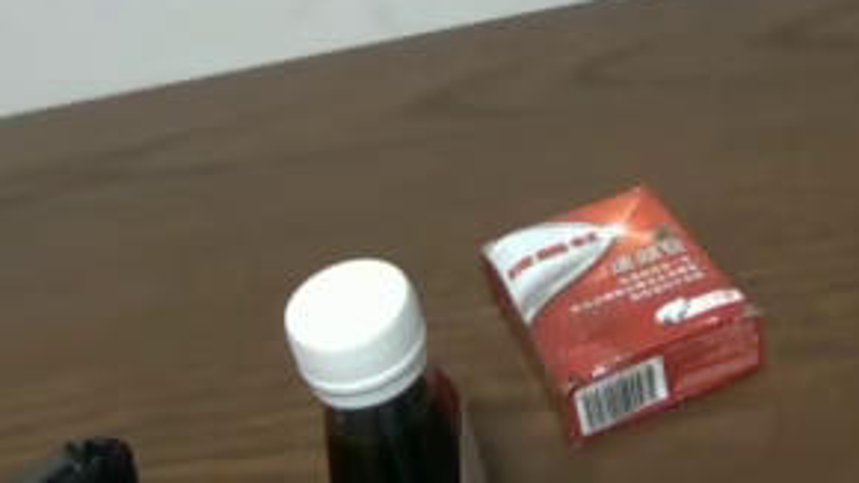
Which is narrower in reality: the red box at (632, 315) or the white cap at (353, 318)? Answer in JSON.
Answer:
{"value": "white cap"}
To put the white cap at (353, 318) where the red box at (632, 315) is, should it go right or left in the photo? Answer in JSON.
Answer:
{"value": "right"}
